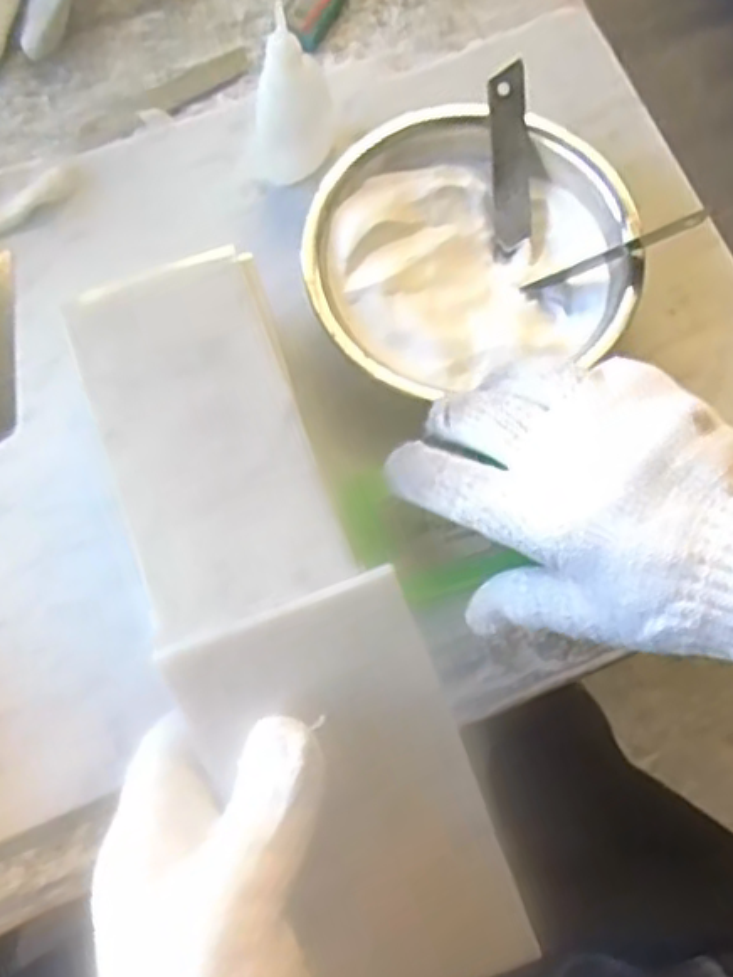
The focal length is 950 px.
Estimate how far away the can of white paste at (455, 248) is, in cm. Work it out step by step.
Opposite edges: (299, 256), (645, 256)
Physical span: about 16.8 cm
Apparent span = 645 - 299 = 346 px
Distance = focal length * physical span / apparent span = 950 * 16.8 / 346 = 46.1 cm
